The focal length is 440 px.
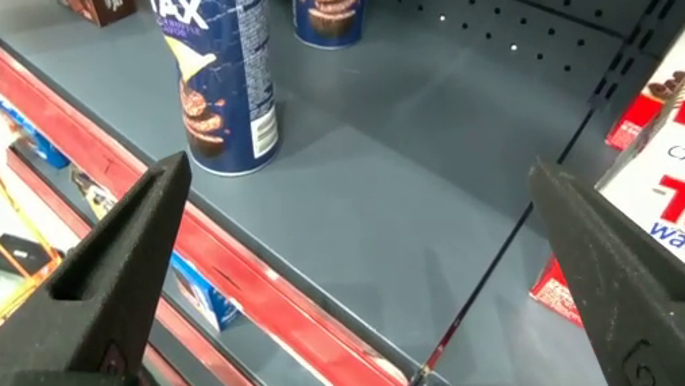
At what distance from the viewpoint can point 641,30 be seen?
33.6 cm

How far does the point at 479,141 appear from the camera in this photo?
0.34 m

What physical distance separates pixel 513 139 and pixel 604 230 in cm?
27.5

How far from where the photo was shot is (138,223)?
8.9cm

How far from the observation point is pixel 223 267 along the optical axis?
28.6cm

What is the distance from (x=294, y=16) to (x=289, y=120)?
0.13m

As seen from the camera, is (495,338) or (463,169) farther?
(463,169)

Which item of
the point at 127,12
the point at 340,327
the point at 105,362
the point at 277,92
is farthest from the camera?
the point at 127,12

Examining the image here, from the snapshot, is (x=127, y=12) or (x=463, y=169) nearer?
(x=463, y=169)

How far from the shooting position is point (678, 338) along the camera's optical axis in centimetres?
7.0

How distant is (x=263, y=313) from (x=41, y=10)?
1.292ft

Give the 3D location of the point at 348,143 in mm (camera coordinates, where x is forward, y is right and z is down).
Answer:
(333, 5, -38)

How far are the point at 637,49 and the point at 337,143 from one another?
9.67 inches

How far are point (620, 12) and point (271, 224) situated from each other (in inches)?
12.07

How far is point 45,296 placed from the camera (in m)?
0.07

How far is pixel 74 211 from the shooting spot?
803mm

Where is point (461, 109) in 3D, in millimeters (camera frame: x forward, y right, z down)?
(367, 99, -69)

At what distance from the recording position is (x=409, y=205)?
0.30 meters

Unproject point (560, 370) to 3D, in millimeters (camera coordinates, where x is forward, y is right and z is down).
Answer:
(241, 116, 95)

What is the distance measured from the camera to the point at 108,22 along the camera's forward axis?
0.41 metres

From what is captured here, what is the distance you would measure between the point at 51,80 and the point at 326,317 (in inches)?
12.14

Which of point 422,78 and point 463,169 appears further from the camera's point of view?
point 422,78

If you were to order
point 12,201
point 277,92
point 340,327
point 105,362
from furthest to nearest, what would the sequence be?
point 12,201 → point 277,92 → point 340,327 → point 105,362
